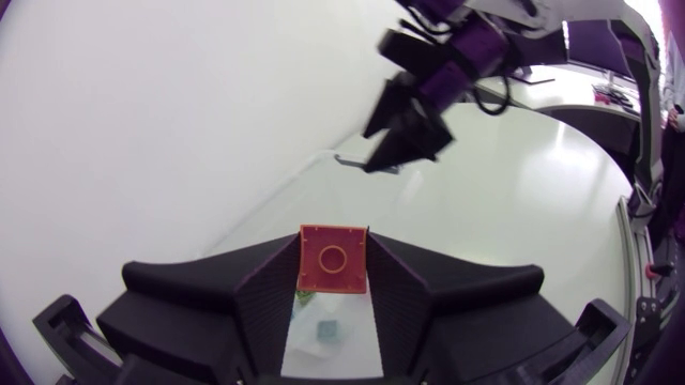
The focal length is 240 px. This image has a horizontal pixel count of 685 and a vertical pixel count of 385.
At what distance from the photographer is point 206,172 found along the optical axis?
20.03 inches

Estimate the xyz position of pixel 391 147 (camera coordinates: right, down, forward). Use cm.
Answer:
(5.5, -2.6, 22.2)

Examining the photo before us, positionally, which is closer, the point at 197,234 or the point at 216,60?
the point at 216,60

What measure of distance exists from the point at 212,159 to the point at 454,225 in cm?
53.9

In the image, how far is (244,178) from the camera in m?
0.592

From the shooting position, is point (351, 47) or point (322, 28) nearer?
point (322, 28)

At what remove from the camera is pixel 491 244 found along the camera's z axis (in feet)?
1.156

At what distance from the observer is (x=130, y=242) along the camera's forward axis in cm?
37.6

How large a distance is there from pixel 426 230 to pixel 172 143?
548 mm

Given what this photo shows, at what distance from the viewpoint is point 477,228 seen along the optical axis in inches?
15.44

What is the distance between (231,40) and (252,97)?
0.159m

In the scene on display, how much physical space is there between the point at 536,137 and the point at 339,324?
75.9cm

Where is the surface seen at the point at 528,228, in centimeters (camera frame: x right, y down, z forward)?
(37.4, 10.3, 34.4)

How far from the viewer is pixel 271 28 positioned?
0.554m

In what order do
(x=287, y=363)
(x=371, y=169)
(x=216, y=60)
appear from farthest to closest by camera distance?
(x=216, y=60)
(x=287, y=363)
(x=371, y=169)

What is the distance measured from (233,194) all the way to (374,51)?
2.569 feet

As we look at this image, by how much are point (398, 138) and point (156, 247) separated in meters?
0.545

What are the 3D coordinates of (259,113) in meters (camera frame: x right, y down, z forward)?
(-0.188, -0.156, 0.592)

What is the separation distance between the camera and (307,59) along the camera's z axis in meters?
0.670

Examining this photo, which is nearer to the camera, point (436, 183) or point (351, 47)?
point (436, 183)

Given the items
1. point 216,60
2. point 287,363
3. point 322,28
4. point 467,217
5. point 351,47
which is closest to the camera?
point 287,363

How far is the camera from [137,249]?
0.390 metres

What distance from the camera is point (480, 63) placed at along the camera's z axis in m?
0.184
